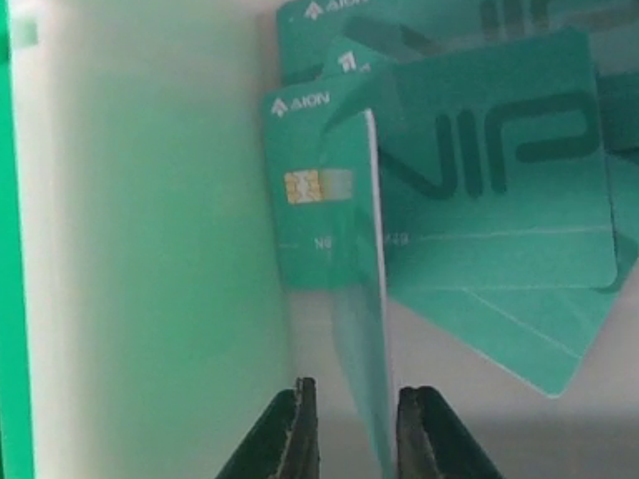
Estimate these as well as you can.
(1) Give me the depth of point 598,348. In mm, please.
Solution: About 145 mm from the camera.
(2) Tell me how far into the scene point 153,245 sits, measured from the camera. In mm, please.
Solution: About 134 mm.
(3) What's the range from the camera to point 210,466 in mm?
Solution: 143 mm or so.
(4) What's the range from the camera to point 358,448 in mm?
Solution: It's about 172 mm away.
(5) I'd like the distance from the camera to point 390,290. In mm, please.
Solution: About 160 mm from the camera.
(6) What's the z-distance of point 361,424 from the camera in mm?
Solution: It's roughly 171 mm from the lens.
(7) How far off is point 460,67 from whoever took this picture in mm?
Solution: Depth: 143 mm.
